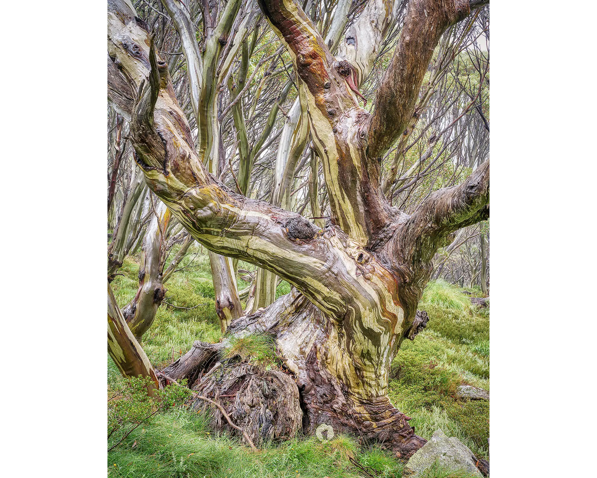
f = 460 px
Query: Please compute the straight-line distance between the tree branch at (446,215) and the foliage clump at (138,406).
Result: 9.2 ft
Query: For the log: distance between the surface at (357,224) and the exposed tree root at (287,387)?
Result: 5.1 ft
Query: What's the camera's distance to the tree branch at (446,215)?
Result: 11.3 ft
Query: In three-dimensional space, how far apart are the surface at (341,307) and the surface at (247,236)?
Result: 3.2 ft
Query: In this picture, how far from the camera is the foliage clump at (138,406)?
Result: 11.8 ft
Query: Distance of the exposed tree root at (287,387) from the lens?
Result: 13.0 ft
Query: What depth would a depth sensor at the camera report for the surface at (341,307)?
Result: 12.4 ft
